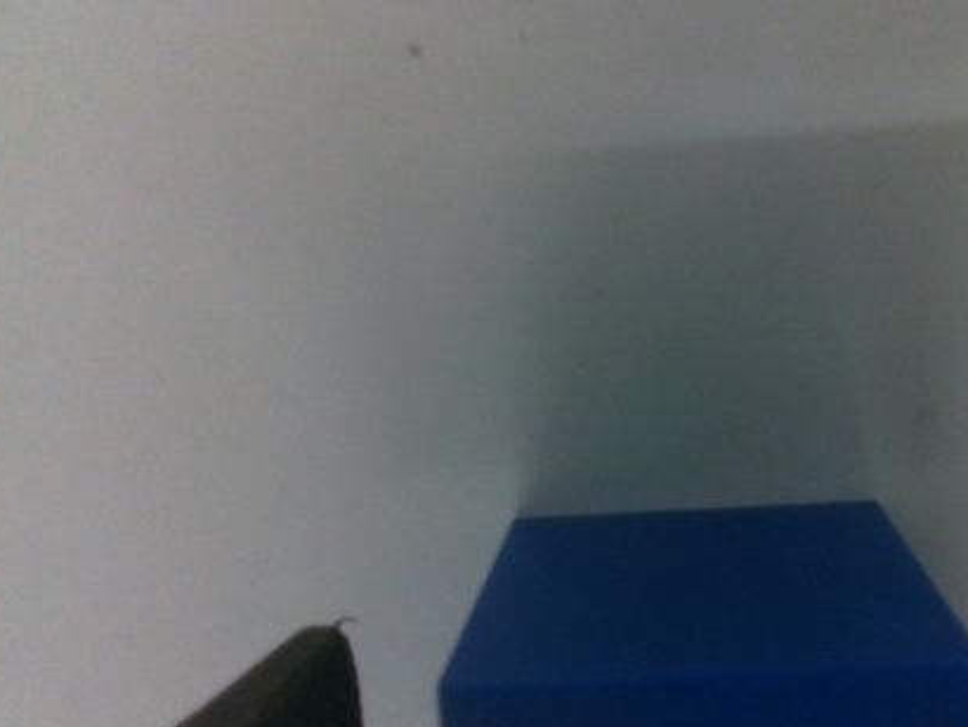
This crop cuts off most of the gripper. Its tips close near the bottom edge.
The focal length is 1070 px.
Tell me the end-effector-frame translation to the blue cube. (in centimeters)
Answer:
right by 0.3 centimeters, up by 1.0 centimeters, back by 1.1 centimeters
